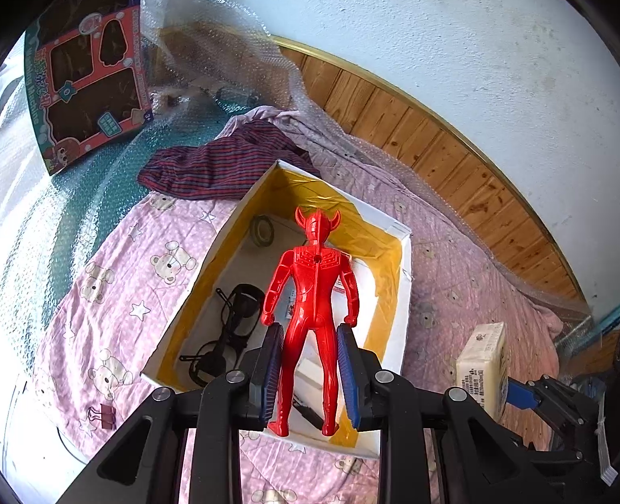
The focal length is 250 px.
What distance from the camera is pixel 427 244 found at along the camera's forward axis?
54.8cm

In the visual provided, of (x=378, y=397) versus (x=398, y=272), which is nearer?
(x=378, y=397)

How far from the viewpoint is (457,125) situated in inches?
17.90

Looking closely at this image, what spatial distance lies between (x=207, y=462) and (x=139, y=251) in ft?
1.166

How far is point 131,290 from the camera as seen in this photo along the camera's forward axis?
0.897 feet

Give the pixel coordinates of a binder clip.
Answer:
(103, 415)

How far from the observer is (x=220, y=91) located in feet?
1.684

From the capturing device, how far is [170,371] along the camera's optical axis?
0.213m

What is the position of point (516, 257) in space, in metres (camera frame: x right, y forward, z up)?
(0.674, 0.596, -0.005)

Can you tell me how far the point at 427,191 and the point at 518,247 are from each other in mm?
370

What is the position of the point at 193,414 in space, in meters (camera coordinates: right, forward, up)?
(-0.037, 0.059, -0.051)

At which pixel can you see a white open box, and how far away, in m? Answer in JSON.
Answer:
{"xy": [397, 315], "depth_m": 0.275}

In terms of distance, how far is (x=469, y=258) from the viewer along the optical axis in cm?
59.7

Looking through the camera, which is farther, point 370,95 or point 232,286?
point 370,95

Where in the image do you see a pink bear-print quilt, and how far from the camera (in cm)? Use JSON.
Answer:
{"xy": [121, 283], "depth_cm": 27.1}

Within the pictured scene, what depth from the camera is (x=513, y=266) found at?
0.624m

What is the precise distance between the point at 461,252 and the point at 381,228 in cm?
39.4

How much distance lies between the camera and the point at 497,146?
433 mm

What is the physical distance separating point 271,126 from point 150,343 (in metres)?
0.463

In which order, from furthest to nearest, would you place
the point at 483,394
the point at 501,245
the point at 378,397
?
the point at 501,245, the point at 483,394, the point at 378,397
